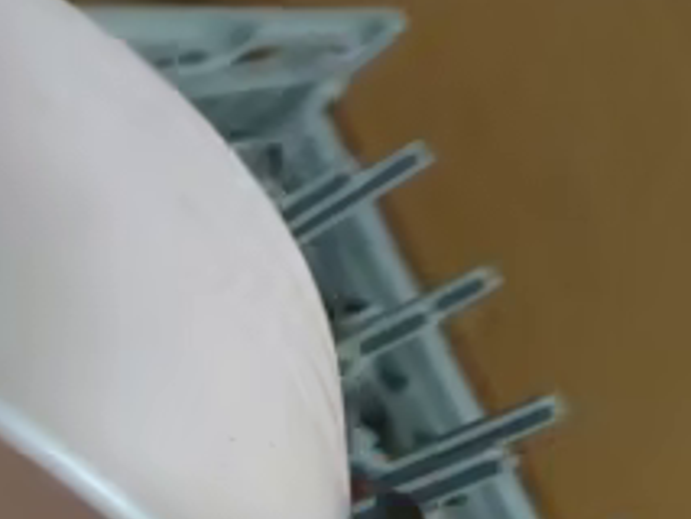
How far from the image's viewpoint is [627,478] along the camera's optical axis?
526 mm

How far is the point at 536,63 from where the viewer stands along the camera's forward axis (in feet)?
1.668

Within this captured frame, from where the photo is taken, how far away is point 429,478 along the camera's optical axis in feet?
1.282

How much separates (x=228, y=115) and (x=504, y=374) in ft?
0.738

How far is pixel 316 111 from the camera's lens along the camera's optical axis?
18.02 inches

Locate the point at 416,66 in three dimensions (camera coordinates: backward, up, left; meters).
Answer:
(-0.540, 0.100, -0.037)

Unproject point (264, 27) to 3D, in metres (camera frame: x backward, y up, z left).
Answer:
(-0.342, 0.076, 0.027)

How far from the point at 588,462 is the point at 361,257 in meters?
0.170

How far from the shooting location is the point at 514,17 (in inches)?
20.07

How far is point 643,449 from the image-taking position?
0.520 meters

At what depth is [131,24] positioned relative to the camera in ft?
0.941

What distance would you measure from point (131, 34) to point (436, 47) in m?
0.269

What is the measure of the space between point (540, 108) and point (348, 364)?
17.2 centimetres

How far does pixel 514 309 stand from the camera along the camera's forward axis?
0.538 m

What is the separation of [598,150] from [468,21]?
0.299 feet

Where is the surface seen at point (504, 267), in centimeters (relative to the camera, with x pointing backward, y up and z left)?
(-53.7, -0.3, -8.0)

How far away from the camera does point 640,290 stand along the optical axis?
1.659 ft
